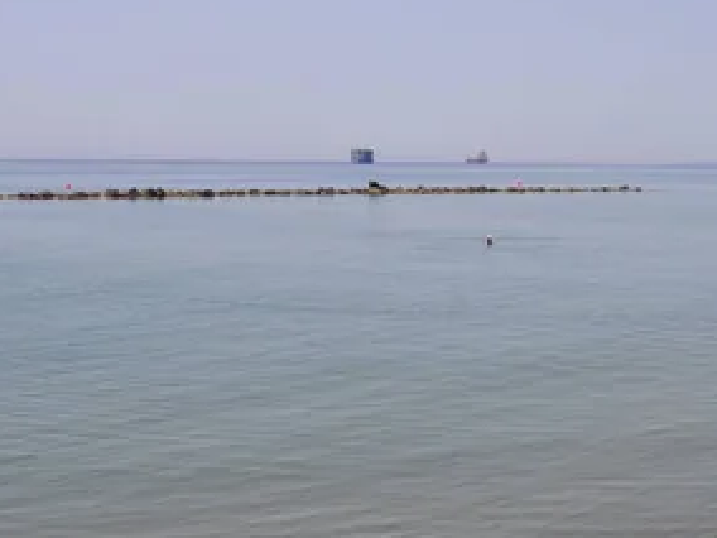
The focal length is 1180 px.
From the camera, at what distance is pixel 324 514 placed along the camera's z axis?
1571 centimetres

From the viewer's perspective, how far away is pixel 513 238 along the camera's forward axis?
73.6m

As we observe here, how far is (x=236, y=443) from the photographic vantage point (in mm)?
19909

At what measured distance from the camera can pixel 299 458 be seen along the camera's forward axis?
18.7 metres

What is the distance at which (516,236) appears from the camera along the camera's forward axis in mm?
76161

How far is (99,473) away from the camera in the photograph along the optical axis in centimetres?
1820

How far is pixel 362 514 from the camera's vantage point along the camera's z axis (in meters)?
15.6
